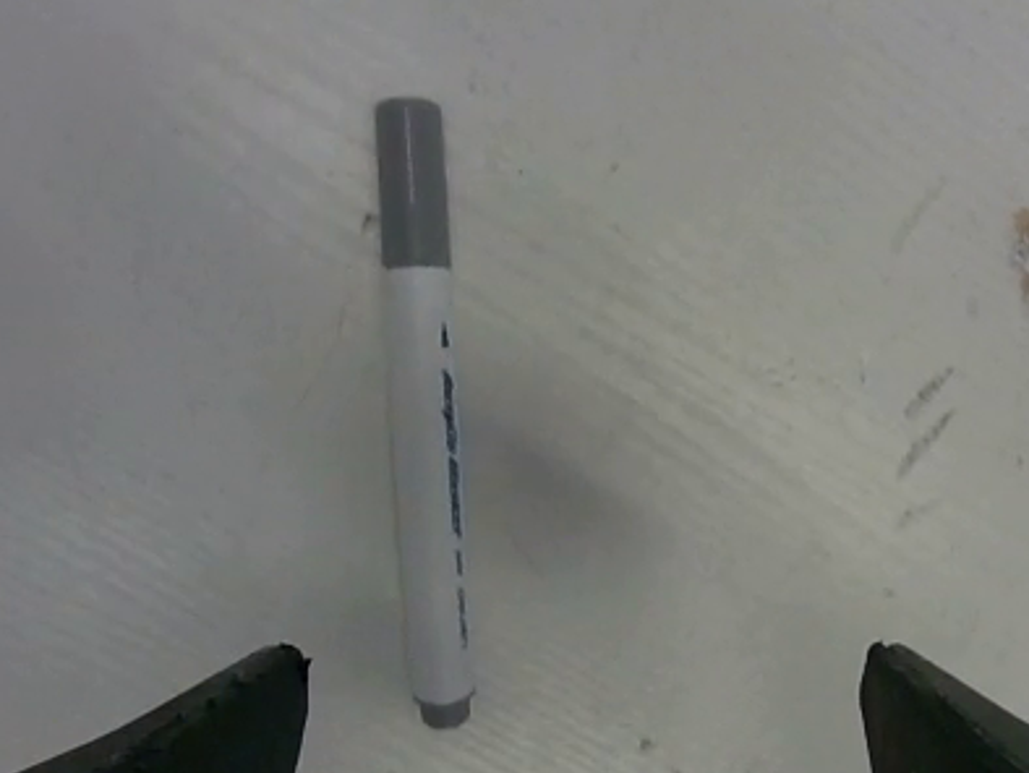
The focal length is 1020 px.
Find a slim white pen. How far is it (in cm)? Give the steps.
Pixel: (408, 121)
Opposite edges: (407, 99), (441, 727)
Size in pixels = sqrt((441 - 407)^2 + (727 - 99)^2) = 629 px
True size ≈ 12.4 cm
Depth = focal length * true size / size in pixels = 1020 * 12.4 / 629 = 20.1 cm
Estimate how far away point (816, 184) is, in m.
0.211
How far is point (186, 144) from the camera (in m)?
0.187
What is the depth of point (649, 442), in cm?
21.4
